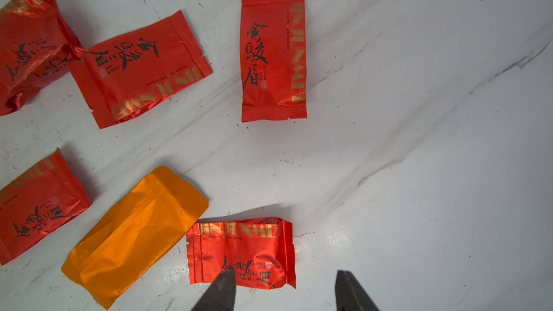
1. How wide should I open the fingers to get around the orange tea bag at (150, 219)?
Approx. 61 mm.
